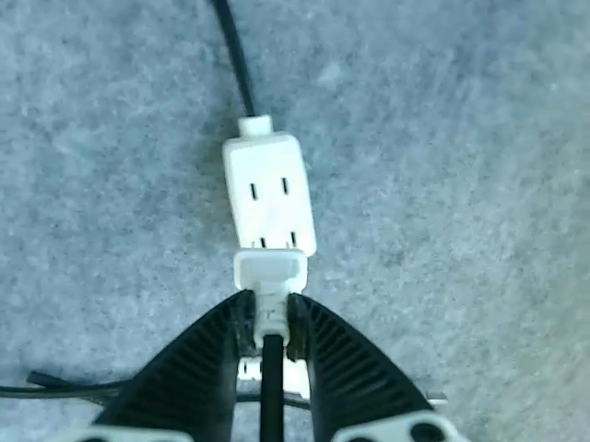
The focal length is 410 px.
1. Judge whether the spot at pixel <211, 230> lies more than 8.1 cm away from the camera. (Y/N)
Y.
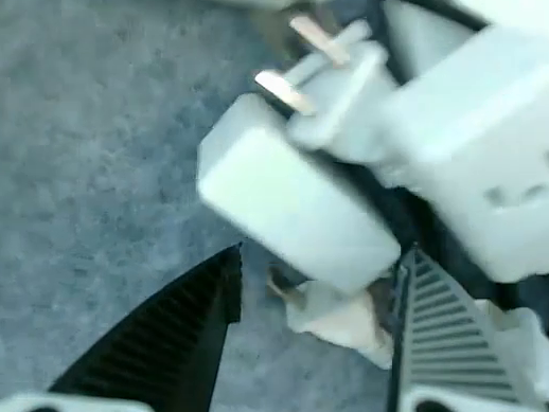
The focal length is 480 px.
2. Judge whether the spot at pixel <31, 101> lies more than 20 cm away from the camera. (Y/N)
N.
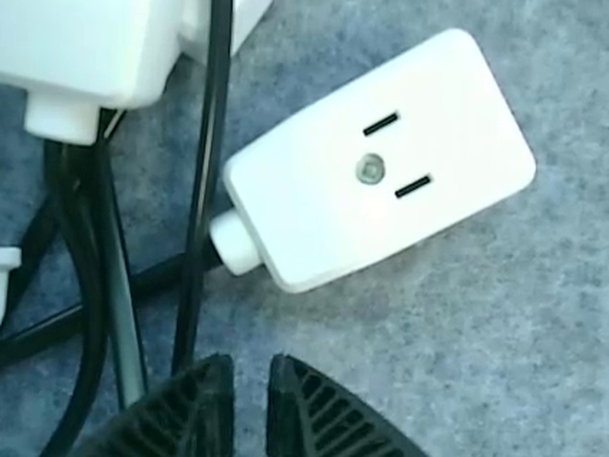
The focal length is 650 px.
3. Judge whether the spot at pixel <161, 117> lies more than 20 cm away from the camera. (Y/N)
N.
